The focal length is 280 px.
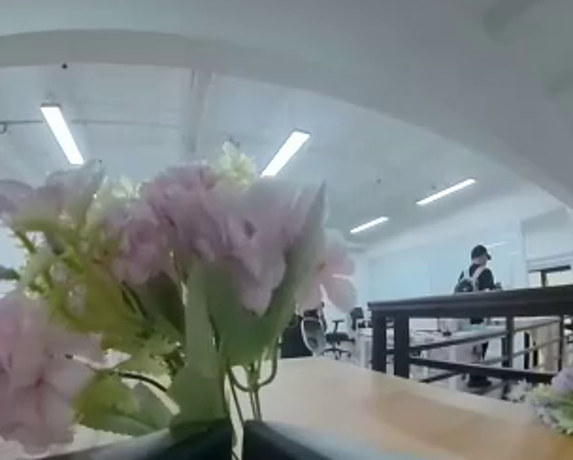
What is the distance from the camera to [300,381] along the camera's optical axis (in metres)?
0.825

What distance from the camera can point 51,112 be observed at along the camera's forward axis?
194.3 centimetres

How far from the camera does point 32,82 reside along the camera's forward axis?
6.676 ft

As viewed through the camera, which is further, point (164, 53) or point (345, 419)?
point (164, 53)

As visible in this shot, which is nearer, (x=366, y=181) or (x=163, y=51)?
(x=163, y=51)

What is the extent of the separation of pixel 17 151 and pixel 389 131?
5.070 meters

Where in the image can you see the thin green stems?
[249, 394]

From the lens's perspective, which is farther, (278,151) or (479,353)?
(278,151)

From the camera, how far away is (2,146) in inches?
105.80

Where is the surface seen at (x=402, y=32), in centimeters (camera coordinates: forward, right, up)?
(161.5, 73.8, 123.3)

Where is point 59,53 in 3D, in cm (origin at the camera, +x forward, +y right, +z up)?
(92.2, -92.6, 80.5)

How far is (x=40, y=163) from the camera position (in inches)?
130.17

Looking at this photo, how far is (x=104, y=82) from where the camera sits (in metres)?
2.363

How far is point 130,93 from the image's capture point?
2.617m

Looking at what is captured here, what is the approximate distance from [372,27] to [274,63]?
0.735 metres

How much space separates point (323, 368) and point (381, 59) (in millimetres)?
1569

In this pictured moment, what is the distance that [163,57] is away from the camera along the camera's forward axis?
1111 mm

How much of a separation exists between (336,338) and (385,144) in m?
3.227
